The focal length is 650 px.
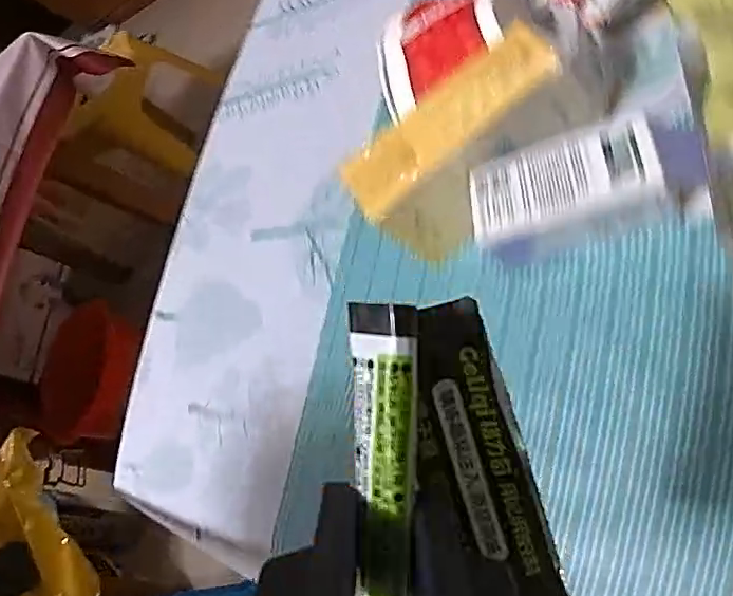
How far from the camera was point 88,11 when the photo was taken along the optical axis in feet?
8.792

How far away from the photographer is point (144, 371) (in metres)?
0.450

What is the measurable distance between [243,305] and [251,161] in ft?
0.378

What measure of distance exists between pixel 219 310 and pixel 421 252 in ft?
0.536

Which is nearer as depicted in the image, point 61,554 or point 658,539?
point 61,554

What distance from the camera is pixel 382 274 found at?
0.343 meters

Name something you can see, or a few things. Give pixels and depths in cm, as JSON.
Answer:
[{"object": "green pack", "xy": [386, 452], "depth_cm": 11.0}]

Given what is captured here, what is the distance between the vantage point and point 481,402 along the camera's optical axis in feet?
0.438

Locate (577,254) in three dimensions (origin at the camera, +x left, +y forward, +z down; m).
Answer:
(-0.094, 0.278, -0.020)

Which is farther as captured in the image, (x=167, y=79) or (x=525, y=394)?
(x=167, y=79)

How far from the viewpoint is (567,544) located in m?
0.235

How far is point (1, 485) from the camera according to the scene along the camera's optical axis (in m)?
0.206

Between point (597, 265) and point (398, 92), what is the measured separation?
137mm

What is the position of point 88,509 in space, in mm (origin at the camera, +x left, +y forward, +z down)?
(646, 1340, 480)

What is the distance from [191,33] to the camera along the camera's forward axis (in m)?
2.167

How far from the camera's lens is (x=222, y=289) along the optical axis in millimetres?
423

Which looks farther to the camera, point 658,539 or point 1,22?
point 1,22

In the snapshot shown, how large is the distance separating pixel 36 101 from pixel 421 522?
105.9 centimetres
